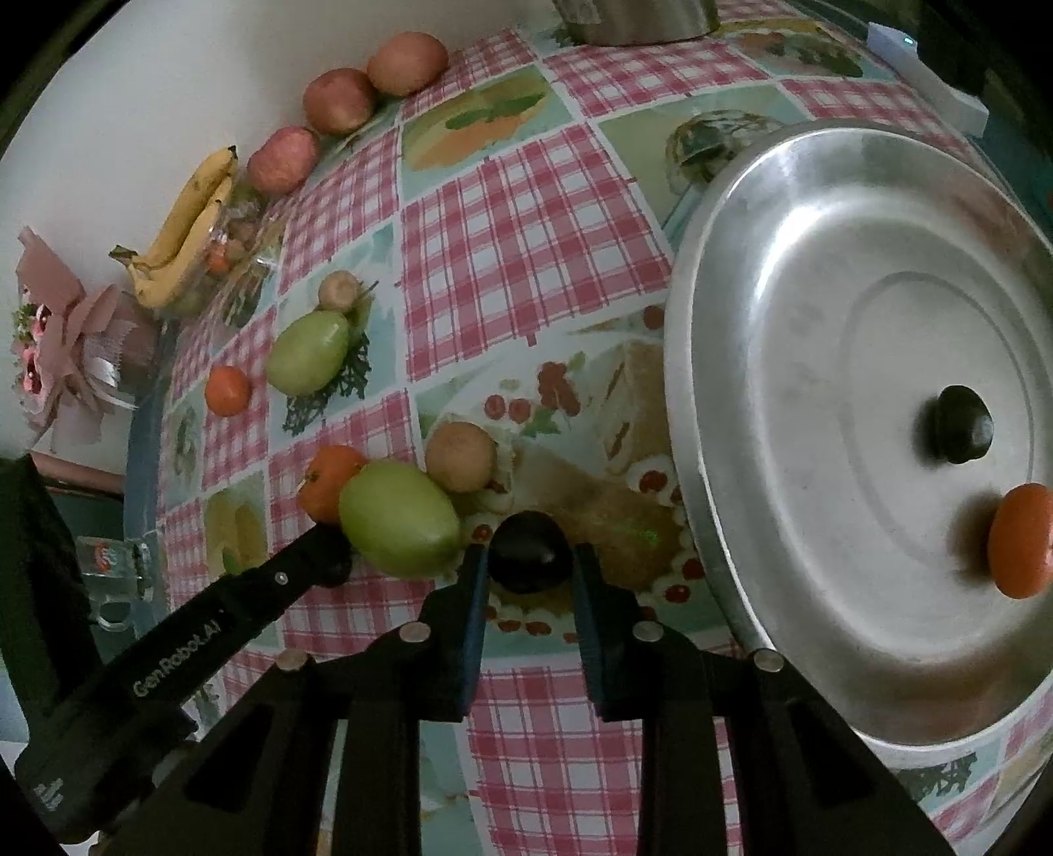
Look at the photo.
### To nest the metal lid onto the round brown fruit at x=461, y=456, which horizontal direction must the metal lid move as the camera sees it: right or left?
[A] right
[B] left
B

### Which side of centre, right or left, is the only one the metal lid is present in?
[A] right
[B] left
A

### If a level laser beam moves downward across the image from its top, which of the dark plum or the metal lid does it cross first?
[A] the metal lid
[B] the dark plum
A

